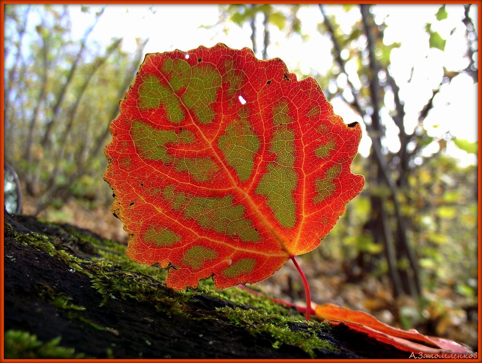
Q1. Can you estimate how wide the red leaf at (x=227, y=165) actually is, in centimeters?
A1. 6.0 cm

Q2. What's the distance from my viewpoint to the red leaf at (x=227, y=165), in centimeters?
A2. 9.0 cm

